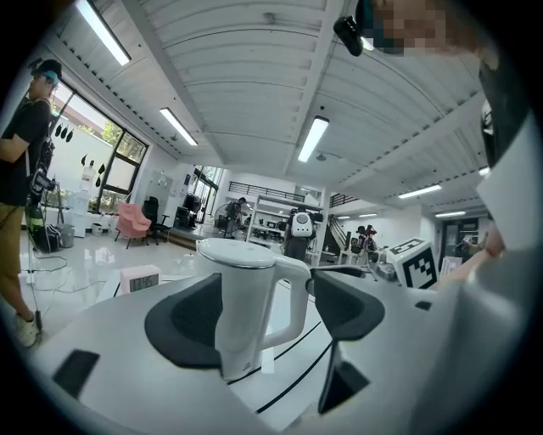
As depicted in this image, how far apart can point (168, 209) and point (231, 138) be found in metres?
2.89

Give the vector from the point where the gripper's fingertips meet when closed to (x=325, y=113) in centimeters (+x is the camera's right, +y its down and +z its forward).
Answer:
(82.7, -156.9, 143.8)

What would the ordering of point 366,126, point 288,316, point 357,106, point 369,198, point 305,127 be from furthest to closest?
1. point 369,198
2. point 305,127
3. point 366,126
4. point 357,106
5. point 288,316

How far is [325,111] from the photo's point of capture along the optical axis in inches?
59.80

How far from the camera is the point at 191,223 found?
4.57 meters

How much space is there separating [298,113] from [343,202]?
4378 millimetres

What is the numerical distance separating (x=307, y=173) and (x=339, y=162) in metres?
1.15

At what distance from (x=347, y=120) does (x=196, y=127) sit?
9.168 feet

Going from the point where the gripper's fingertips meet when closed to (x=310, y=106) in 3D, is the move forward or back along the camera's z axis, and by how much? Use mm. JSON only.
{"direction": "forward", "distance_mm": 1393}

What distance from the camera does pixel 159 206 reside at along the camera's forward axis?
3.00m

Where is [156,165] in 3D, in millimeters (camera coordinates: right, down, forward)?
(-3392, -1460, 2954)

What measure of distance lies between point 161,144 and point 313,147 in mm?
4142

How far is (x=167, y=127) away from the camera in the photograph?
2.31m

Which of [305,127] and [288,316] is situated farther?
[305,127]

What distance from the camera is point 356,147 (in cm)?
205.5

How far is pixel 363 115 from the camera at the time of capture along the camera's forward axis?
134.2cm

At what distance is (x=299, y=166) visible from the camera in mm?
3459

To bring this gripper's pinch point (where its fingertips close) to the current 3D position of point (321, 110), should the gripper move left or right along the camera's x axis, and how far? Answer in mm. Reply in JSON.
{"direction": "right", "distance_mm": 753}

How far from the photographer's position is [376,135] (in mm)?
1584

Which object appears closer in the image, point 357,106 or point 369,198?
point 357,106

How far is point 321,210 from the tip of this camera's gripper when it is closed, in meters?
3.93

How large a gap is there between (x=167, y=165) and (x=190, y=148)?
3.279 feet

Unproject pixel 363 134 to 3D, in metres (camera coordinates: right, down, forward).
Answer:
(1.594, -1.352, 1.686)

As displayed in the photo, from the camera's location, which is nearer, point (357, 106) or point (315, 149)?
point (357, 106)

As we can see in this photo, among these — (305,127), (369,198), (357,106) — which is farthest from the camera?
(369,198)

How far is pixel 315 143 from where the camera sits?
6.012ft

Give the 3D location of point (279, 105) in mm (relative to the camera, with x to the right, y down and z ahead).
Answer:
(147, -1639, 1598)
